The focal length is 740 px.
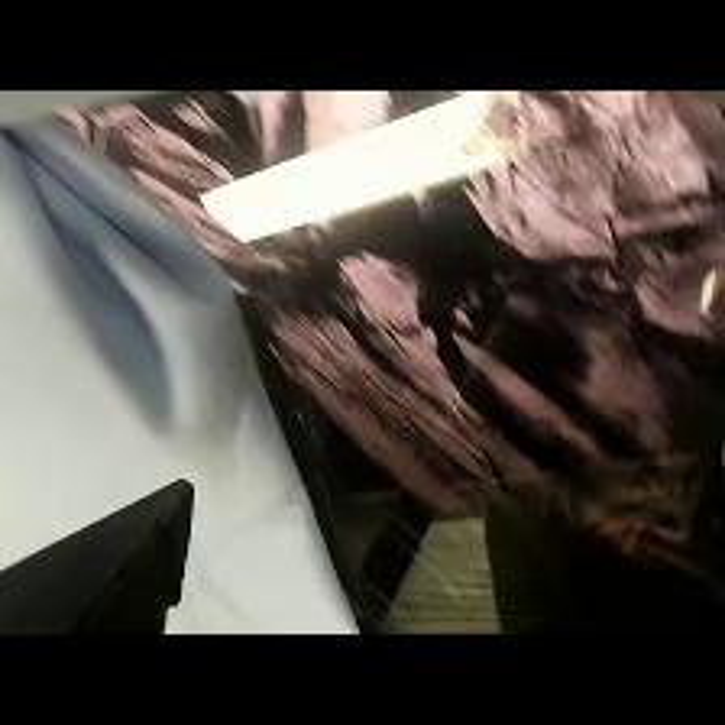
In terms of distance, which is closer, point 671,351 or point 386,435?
point 671,351

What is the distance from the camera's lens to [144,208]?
0.929 ft

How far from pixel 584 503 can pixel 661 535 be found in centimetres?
2.9

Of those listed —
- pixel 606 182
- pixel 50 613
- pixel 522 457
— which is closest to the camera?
pixel 50 613

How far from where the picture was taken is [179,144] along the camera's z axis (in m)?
0.261

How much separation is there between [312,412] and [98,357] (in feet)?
0.325

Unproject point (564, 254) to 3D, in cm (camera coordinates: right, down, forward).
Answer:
(7.4, -4.5, 22.7)

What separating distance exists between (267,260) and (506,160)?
9.4cm

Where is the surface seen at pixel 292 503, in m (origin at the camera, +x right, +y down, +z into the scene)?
(-0.012, 0.047, 0.342)

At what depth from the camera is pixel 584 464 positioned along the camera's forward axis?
26.7cm

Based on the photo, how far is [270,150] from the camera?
248mm

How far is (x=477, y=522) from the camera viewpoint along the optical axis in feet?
1.005

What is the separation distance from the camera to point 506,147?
216mm

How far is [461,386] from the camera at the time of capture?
270mm

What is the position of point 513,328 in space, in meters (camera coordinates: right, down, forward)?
(0.064, -0.024, 0.248)

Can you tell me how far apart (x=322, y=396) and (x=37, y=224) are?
13.5 centimetres

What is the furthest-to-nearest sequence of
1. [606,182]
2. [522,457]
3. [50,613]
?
[522,457] → [606,182] → [50,613]

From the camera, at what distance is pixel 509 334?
0.819 ft

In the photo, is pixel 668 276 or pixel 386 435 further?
pixel 386 435

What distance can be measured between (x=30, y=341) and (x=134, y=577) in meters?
0.226

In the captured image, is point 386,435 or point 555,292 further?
point 386,435

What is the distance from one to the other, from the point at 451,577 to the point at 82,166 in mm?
229

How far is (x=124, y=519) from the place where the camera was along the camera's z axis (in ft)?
0.460
